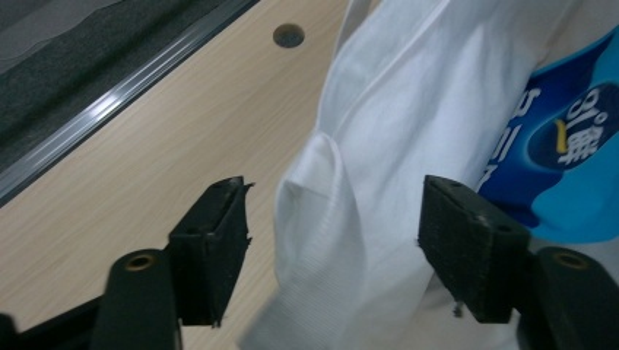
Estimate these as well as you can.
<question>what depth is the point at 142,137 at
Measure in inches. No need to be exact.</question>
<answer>About 17 in</answer>
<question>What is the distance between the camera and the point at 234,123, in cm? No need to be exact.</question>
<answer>About 44 cm</answer>
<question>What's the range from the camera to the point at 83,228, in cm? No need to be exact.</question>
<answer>About 39 cm</answer>
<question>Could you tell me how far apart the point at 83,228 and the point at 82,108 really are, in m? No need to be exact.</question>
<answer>About 1.06 m</answer>
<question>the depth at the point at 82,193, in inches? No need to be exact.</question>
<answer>About 16 in</answer>
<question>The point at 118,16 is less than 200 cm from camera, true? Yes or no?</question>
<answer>Yes</answer>
